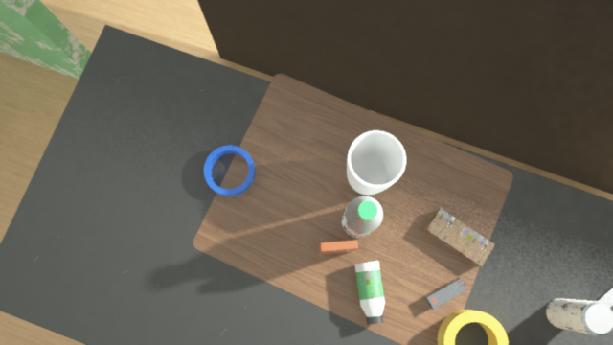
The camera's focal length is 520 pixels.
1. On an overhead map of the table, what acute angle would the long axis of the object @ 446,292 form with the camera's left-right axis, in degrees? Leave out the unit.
28
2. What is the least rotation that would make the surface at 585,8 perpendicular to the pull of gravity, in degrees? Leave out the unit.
90
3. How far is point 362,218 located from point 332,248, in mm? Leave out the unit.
82
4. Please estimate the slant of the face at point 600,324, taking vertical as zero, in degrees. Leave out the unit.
90
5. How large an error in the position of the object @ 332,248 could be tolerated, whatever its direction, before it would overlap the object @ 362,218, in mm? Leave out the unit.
13
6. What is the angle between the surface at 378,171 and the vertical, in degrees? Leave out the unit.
90
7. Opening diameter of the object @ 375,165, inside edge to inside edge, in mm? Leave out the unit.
90
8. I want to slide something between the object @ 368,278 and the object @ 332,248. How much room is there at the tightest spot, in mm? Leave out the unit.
24
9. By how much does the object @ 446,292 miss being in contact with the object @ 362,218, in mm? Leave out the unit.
154
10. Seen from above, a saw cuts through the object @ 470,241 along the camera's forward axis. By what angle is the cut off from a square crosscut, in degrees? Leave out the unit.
35
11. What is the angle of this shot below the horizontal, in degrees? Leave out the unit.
79
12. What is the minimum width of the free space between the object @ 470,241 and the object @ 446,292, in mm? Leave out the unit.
36
